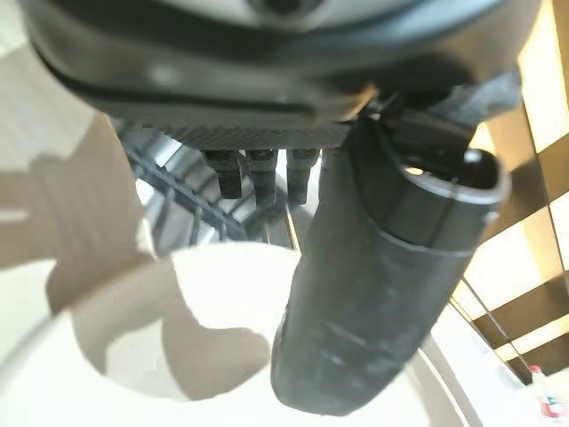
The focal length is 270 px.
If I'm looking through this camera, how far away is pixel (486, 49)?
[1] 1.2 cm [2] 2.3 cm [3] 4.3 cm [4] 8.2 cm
[3] 4.3 cm
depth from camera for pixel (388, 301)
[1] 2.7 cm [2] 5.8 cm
[2] 5.8 cm
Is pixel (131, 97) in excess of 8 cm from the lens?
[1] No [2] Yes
[1] No
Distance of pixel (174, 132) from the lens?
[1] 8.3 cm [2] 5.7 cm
[1] 8.3 cm
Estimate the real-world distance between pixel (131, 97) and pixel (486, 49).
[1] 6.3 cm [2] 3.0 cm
[1] 6.3 cm
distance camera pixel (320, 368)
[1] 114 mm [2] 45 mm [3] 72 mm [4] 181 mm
[3] 72 mm
